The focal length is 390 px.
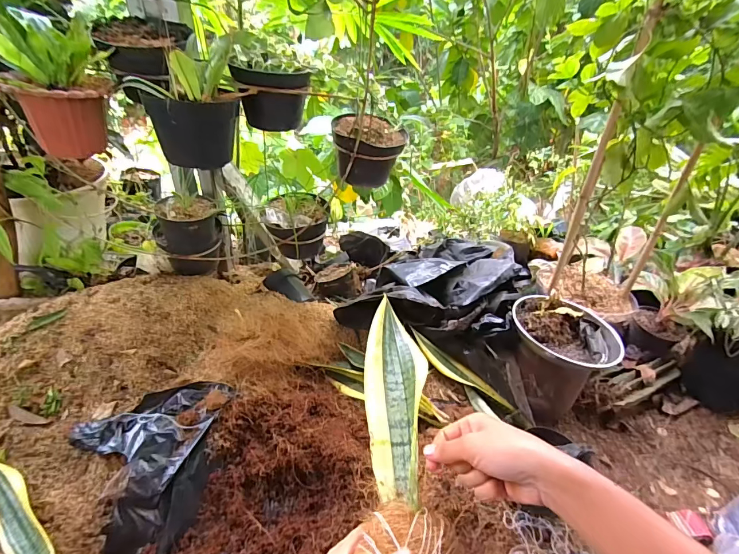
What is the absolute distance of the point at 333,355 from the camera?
95.9 centimetres

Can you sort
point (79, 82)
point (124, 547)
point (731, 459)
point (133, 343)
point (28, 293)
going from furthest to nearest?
1. point (28, 293)
2. point (731, 459)
3. point (133, 343)
4. point (79, 82)
5. point (124, 547)

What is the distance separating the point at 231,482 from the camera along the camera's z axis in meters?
0.73

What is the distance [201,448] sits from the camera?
0.75m

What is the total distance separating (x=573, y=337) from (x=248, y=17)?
1396mm

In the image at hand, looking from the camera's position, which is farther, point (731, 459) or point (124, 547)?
point (731, 459)

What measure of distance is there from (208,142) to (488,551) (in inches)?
37.57

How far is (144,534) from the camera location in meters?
0.67

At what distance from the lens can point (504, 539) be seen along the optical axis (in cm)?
72.9

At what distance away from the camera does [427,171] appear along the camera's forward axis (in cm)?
281.2

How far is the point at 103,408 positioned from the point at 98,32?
29.67 inches

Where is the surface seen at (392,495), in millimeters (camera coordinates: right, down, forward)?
(22, 206, 364)

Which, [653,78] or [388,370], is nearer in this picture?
[388,370]

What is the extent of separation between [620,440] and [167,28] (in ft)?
4.73

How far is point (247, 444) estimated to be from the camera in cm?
76.6

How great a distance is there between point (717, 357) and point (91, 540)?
1.55m

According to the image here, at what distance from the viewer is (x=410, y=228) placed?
69.57 inches

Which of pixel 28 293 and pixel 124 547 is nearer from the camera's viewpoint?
pixel 124 547

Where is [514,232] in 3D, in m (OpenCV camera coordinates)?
(0.596, -0.185, 1.596)

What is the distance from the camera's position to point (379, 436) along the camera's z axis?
40.6 cm

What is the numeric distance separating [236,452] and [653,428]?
1.05 metres

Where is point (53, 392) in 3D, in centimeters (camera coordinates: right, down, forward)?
(-64.9, 23.7, 79.6)

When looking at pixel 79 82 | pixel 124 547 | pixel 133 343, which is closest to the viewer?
pixel 124 547
